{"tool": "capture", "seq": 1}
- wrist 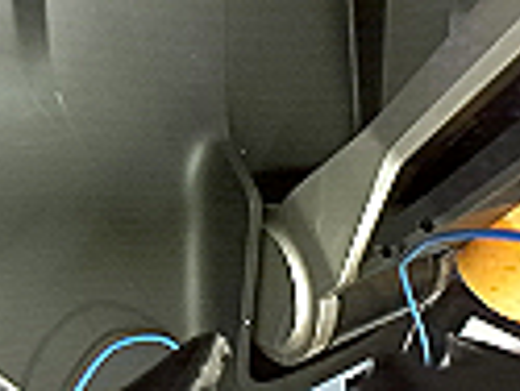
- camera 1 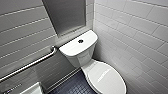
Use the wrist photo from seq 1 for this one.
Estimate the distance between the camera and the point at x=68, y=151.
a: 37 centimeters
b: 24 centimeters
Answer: b
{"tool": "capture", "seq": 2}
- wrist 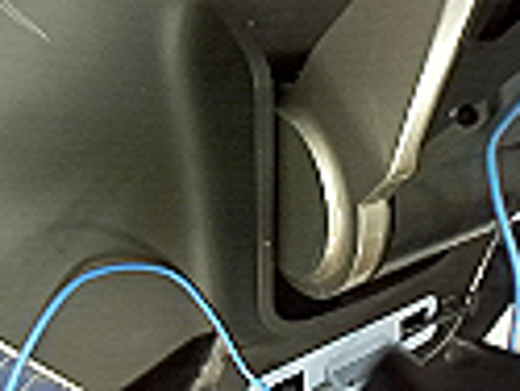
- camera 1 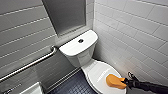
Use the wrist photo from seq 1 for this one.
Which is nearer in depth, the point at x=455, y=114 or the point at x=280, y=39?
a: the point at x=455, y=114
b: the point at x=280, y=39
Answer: a
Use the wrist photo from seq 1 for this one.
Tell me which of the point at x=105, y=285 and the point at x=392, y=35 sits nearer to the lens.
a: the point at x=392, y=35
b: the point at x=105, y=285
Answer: b
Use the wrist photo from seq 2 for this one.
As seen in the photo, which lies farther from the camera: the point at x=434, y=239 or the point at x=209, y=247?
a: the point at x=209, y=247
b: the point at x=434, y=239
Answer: a
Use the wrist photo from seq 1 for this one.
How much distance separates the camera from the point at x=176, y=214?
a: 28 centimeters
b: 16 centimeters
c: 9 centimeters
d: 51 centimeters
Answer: a
